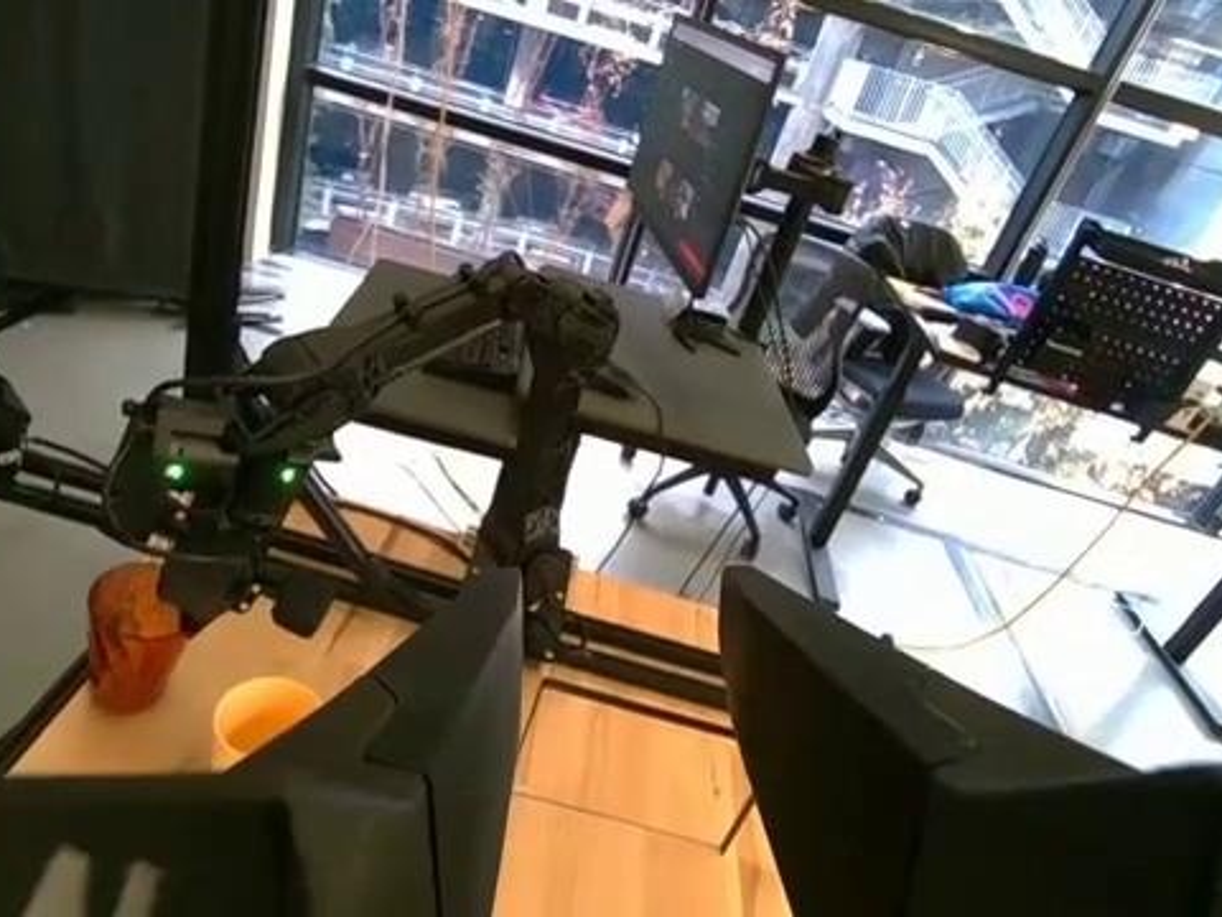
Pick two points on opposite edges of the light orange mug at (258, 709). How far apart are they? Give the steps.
Real size ≈ 7.7 cm
Edge pixels: (215, 738), (298, 683)
Size in the image = √((298 − 215)² + (738 − 683)²) = 100 px
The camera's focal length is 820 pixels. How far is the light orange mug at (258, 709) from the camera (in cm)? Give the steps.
Distance from the camera = focal length × real size / size in the image = 820 × 7.7 / 100 = 63.1 cm
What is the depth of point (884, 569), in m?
3.111
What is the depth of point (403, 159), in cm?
368.7
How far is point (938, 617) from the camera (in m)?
2.920
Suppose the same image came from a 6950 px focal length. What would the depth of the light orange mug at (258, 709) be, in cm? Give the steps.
Distance from the camera = focal length × real size / size in the image = 6950 × 7.7 / 100 = 535.1 cm
